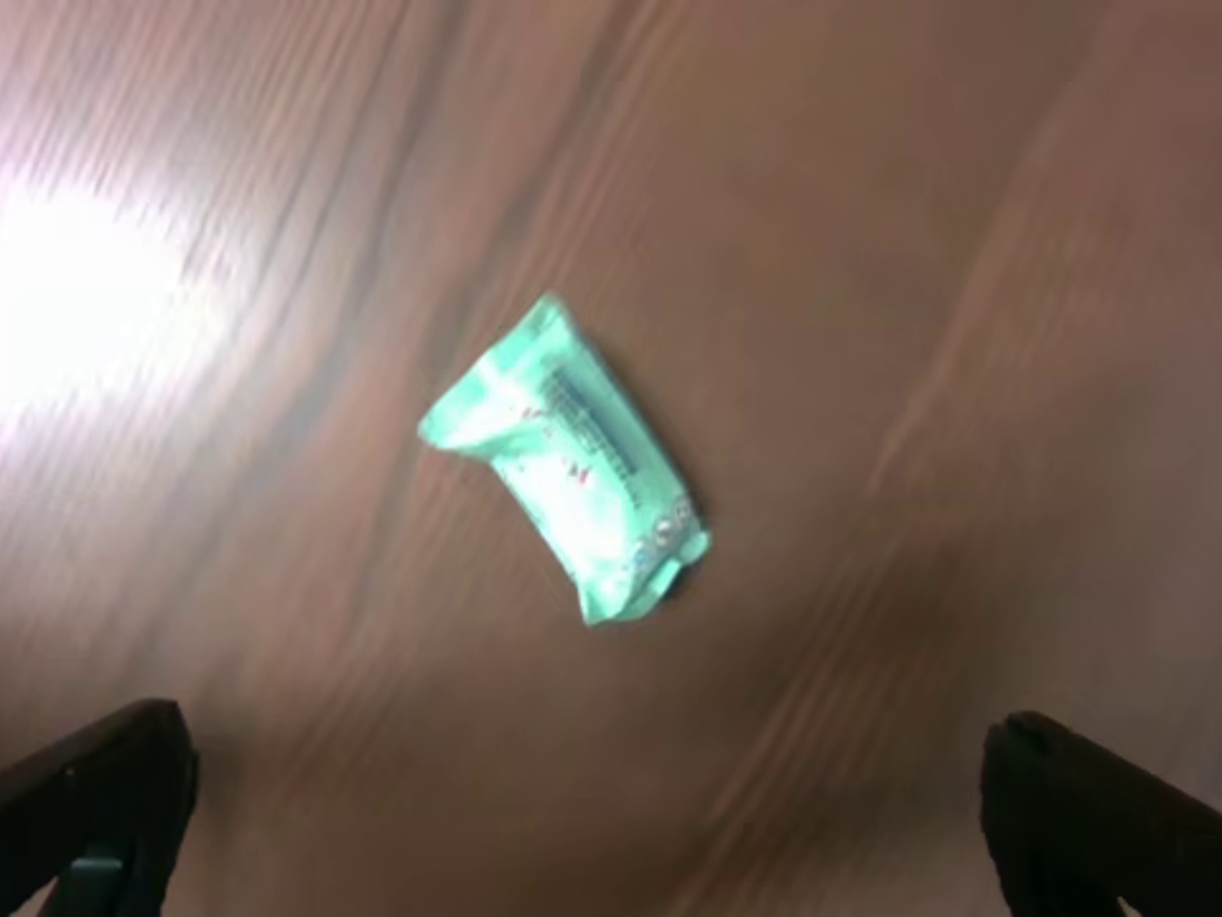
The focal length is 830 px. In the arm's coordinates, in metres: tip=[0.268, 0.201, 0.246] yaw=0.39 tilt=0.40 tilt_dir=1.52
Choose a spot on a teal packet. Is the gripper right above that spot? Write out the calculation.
Teal packet: pixel (538, 416)
Where the gripper would land: (471, 478)
Error right in the image ~ 0.023 m
Error up in the image ~ 0.029 m
Image right, in the arm's axes = (cos(yaw), sin(yaw)) = (cos(0.39), sin(0.39)) = (0.925, 0.380)
Image up, in the arm's axes = (-sin(yaw), cos(yaw)) = (-0.380, 0.925)
Move = error right * image right + error up * image up = 0.023 * (0.925, 0.380) + 0.029 * (-0.380, 0.925) = (0.010, 0.036) m
Goal = tip + move = (0.268, 0.201) + (0.010, 0.036) = (0.278, 0.237) m
Length of the move = sqrt(0.010**2 + 0.036**2) = 0.037 m
Lined up (within 0.02 m)? 0.037 >= 0.02, so no
